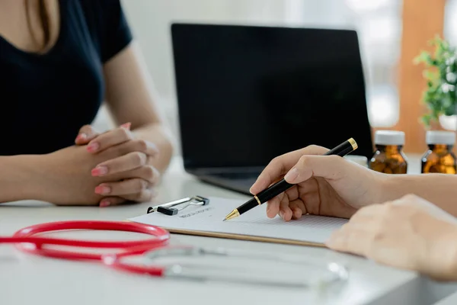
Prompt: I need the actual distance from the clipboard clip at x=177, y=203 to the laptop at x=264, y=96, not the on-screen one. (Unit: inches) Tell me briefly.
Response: Approximately 17 inches.

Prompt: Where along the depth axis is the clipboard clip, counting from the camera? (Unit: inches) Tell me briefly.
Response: Maybe 41 inches.

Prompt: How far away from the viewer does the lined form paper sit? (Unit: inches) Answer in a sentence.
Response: I'd say 38 inches.

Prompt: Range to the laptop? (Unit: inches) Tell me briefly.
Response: Close to 56 inches.

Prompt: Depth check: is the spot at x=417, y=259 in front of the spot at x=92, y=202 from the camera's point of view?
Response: yep

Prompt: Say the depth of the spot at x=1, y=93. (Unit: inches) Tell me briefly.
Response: Roughly 50 inches from the viewpoint.

